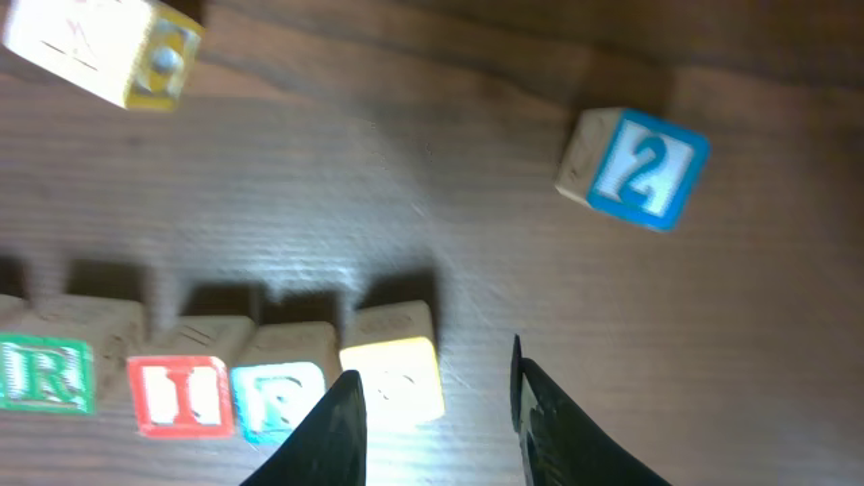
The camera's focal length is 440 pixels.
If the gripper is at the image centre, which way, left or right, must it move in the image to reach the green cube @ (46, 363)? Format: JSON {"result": "left"}
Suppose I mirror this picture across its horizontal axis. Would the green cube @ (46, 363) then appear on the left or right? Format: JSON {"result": "left"}
